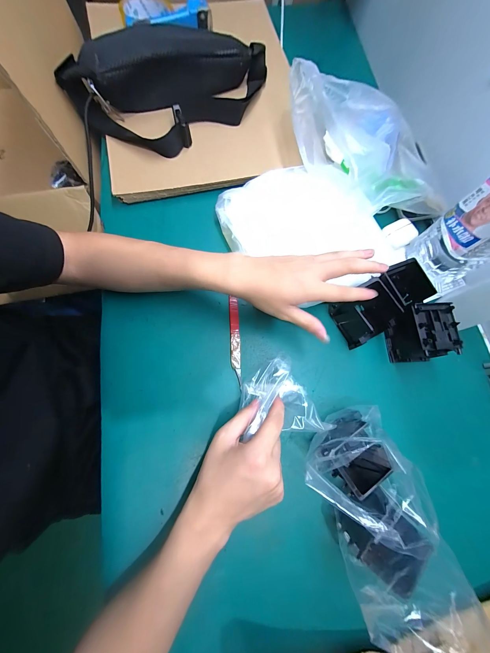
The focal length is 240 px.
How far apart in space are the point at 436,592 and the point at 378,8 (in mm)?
993

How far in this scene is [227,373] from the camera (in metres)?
0.350

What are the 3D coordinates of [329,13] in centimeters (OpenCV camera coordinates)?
(20.9, -77.8, 58.9)

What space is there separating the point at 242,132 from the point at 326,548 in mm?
672

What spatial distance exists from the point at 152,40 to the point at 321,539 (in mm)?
774

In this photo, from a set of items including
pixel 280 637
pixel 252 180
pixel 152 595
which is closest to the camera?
pixel 152 595

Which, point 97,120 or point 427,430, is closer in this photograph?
point 427,430

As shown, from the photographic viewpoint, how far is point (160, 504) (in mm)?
296

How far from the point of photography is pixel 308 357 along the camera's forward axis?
358 millimetres

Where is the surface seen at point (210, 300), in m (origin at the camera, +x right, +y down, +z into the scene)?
(-0.054, -0.040, 0.367)

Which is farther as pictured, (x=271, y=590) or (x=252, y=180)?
(x=252, y=180)

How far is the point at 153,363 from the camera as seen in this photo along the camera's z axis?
0.350 m

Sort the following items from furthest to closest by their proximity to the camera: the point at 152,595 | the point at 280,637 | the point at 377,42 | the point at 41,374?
the point at 377,42 → the point at 41,374 → the point at 280,637 → the point at 152,595

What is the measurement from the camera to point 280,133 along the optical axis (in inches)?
17.57

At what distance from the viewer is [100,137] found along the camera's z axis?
41.8cm

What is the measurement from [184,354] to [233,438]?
15.2 cm

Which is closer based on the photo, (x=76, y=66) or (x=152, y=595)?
(x=152, y=595)

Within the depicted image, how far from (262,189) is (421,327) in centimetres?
32.6

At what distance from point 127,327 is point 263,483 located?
0.887 ft

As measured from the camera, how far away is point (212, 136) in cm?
44.3

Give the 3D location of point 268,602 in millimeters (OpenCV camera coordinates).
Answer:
(27, 327, 280)

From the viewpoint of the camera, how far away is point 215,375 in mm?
351

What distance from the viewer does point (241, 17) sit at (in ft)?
1.645
